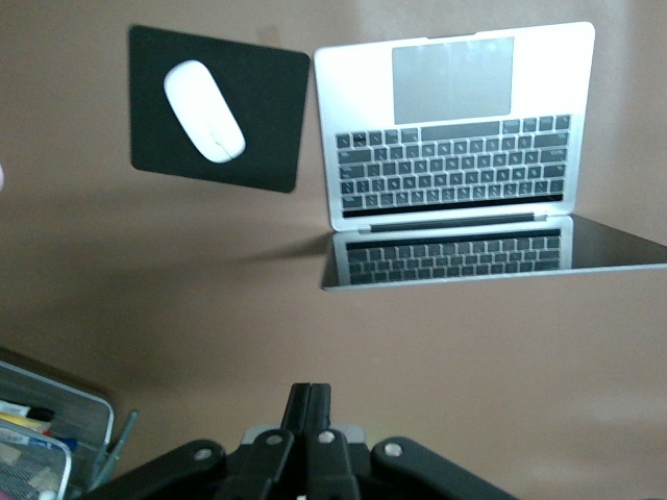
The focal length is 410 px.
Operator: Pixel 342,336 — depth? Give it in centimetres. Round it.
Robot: 57 cm
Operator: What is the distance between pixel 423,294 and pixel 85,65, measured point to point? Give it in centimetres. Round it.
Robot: 49 cm
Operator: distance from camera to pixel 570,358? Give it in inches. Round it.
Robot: 23 in
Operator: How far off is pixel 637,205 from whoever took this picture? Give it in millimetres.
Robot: 496 mm
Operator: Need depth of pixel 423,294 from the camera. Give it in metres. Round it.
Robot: 0.54 m
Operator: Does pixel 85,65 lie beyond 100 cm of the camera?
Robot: no
